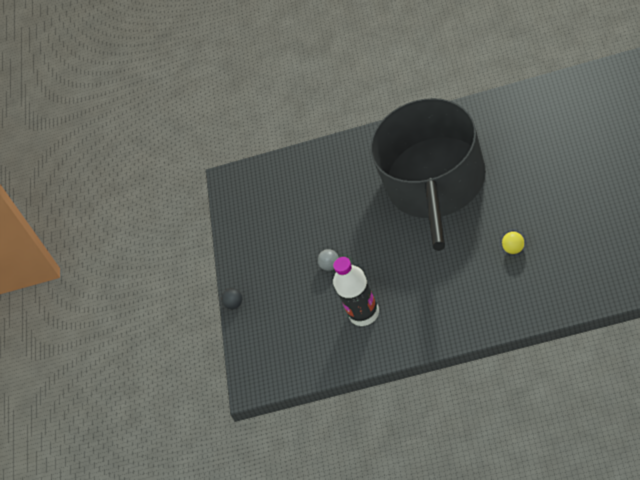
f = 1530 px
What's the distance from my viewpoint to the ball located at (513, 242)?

~2.74 meters

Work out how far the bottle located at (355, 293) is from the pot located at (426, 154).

~0.40 meters

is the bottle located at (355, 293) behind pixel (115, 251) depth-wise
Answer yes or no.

No

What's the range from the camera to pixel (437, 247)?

~2.66 meters

